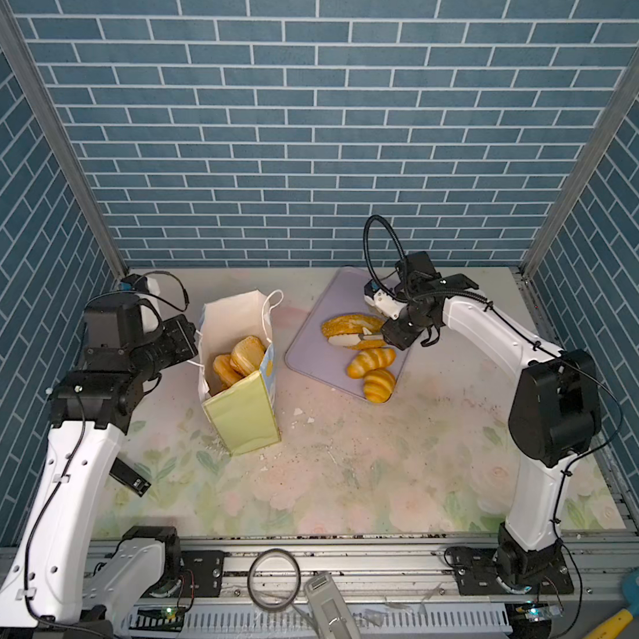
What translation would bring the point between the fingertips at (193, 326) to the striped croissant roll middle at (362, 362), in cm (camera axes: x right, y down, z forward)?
32.7, 9.6, 26.3
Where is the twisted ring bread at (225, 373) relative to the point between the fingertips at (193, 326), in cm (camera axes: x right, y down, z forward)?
3.7, 9.7, 9.4
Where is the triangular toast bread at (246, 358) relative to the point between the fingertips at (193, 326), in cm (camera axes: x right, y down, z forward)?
8.0, 6.5, 8.4
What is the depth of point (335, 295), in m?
1.202
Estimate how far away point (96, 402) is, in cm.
47.1
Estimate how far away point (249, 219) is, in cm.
115.3
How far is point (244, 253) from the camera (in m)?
1.256
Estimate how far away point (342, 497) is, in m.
0.841
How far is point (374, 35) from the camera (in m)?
0.814
